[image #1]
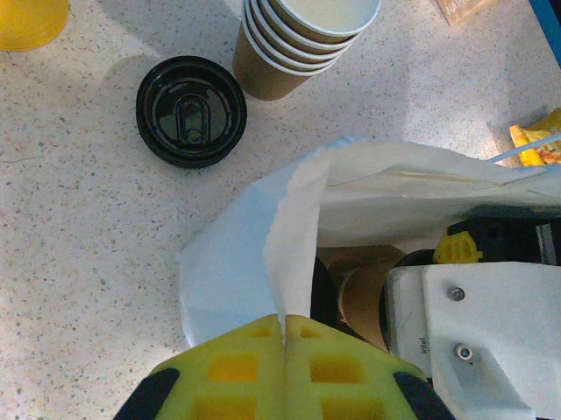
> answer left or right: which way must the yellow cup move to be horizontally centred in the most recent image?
right
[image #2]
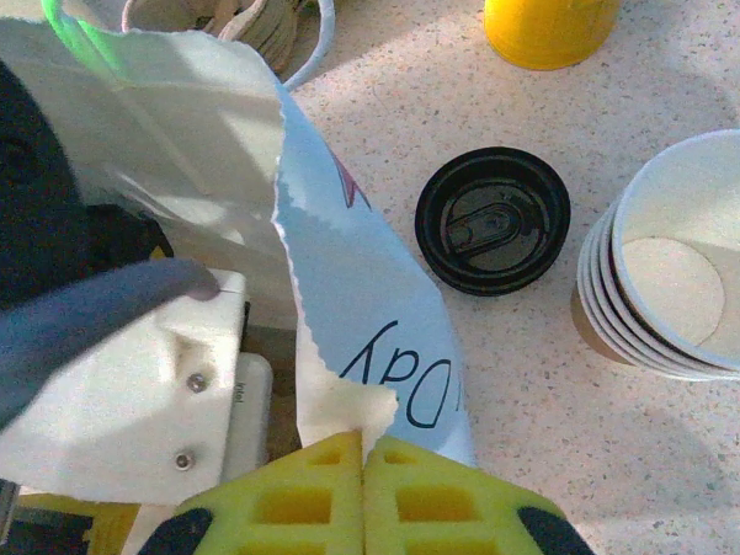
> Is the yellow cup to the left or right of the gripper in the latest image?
right
